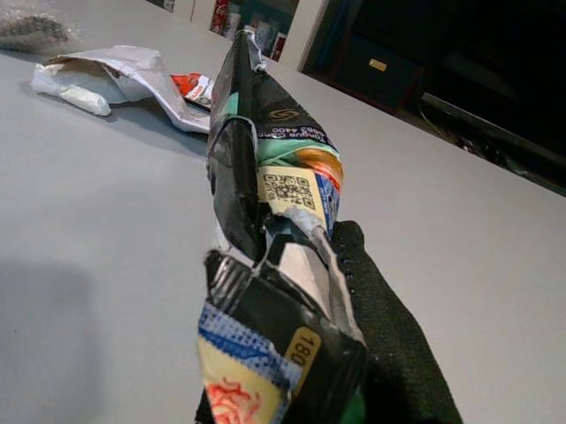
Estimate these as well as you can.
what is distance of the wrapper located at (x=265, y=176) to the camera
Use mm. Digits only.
77
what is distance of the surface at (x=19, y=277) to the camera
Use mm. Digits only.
171
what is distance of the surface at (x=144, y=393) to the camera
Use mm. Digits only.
150
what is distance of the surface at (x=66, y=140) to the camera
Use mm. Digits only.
268
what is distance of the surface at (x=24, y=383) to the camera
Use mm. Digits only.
139
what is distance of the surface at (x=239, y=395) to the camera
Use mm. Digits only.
54
